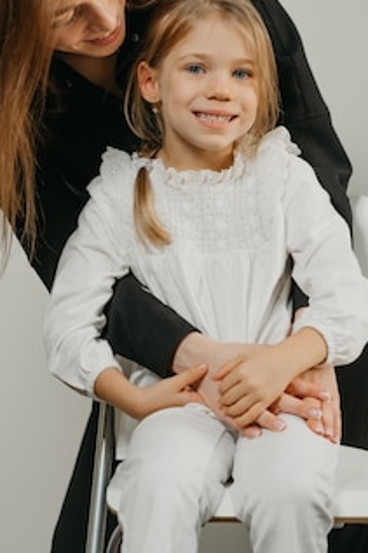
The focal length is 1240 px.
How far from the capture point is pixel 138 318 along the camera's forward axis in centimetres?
140

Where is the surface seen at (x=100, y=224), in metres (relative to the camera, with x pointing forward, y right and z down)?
(1.51, -0.10, -0.06)

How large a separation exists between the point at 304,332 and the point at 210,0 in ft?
1.36

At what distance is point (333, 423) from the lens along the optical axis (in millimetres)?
1332

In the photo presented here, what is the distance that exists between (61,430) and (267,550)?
2.97ft

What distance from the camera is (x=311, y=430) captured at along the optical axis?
1.30m

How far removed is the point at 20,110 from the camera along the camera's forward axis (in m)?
1.39

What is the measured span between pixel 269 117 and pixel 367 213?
0.20m

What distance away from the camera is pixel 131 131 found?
1571 mm

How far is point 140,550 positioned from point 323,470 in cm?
20

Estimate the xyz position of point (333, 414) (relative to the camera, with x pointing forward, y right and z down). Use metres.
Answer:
(1.34, 0.16, 0.15)

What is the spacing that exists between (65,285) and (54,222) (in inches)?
4.6

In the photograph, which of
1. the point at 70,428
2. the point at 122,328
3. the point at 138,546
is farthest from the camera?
the point at 70,428

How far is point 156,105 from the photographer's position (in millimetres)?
1526

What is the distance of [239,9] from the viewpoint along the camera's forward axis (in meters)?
1.47

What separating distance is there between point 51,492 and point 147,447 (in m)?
0.84

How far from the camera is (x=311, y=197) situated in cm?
146

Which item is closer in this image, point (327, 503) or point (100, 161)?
point (327, 503)

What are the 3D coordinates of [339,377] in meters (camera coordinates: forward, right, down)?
(1.53, 0.19, 0.13)

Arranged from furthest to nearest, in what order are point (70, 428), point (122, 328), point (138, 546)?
point (70, 428)
point (122, 328)
point (138, 546)

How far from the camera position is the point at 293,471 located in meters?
1.21

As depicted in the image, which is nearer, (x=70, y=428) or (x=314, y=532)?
(x=314, y=532)

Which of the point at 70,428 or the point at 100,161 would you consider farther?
the point at 70,428
